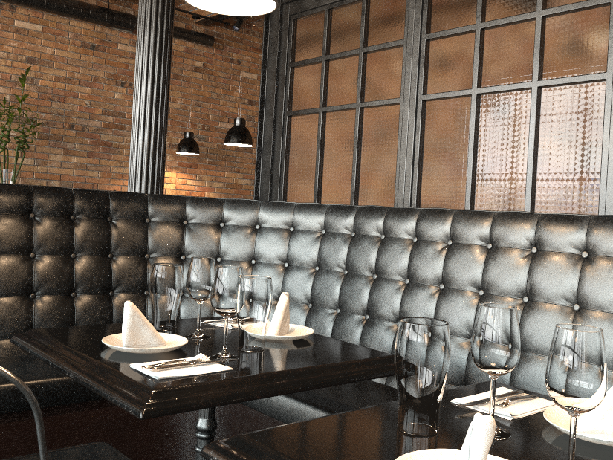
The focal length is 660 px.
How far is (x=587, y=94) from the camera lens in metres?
2.61

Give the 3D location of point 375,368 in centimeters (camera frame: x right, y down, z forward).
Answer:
(19, 38, 183)

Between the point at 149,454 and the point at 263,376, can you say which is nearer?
the point at 263,376

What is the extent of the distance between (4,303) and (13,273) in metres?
0.13

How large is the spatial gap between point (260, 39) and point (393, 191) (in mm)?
6199

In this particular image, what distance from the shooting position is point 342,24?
147 inches

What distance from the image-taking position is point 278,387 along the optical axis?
160 cm

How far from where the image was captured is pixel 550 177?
2725mm

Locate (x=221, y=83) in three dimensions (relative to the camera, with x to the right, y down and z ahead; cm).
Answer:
(-112, -193, 866)

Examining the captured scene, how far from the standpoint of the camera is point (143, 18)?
12.1ft

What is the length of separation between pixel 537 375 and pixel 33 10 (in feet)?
22.3

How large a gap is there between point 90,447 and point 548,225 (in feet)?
5.28

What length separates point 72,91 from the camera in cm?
743

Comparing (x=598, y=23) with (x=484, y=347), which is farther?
(x=598, y=23)

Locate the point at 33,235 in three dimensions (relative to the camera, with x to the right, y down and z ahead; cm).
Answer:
(-118, 2, 288)

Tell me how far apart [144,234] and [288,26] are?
1698mm

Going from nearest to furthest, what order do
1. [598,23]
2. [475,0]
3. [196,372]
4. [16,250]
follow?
[196,372]
[598,23]
[16,250]
[475,0]

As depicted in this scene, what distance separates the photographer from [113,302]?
307cm

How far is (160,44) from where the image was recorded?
12.2 feet

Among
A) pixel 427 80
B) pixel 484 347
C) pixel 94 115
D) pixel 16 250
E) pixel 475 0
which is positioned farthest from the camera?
pixel 94 115

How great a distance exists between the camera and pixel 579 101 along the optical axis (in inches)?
104

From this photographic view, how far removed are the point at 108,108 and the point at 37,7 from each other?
4.24ft

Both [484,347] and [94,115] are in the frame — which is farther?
[94,115]
